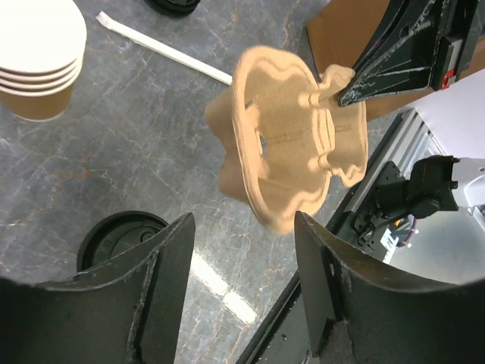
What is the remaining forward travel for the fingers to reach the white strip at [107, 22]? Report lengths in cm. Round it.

33

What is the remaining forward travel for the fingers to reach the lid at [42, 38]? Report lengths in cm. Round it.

15

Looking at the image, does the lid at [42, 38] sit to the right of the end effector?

no

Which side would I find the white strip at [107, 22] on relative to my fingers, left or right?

left

